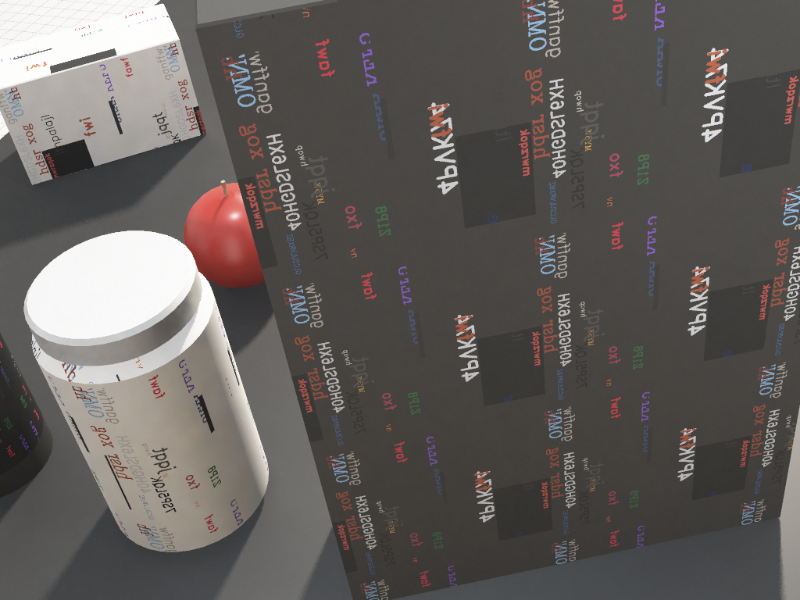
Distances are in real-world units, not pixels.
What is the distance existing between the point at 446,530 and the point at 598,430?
0.258 feet

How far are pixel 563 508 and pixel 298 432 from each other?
0.161 m

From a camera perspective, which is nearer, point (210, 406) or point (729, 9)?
point (729, 9)

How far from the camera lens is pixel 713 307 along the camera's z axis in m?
0.388

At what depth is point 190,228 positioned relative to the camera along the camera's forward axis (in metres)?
0.621

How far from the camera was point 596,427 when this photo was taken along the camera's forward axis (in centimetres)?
42.1

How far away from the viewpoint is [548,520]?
1.491 feet

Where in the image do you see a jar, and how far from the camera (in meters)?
(149,387), 0.433 meters

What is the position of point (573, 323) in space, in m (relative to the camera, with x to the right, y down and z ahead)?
(0.062, 0.008, 0.382)

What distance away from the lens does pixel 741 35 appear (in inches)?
12.47

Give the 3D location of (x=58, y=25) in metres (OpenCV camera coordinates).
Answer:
(-0.918, -0.737, 2.885)

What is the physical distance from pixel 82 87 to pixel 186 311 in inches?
14.14

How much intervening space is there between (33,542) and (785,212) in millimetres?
378

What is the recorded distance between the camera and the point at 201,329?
442 millimetres

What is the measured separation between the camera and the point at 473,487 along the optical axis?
432mm

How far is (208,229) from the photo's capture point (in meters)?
0.611

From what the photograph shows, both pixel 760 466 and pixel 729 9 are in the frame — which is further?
pixel 760 466

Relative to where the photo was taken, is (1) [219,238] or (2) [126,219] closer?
(1) [219,238]
